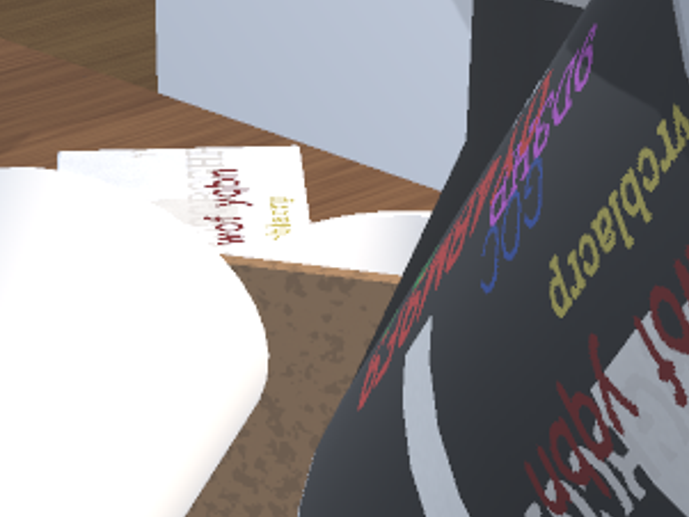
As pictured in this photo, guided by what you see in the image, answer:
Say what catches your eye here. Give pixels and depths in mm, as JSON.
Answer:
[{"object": "cup", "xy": [30, 394], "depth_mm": 665}]

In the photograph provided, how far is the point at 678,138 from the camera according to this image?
0.24 metres

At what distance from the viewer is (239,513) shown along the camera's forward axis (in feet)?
2.60

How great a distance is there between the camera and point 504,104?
1.563ft

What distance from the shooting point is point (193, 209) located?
0.94 meters

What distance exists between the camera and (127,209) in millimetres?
695
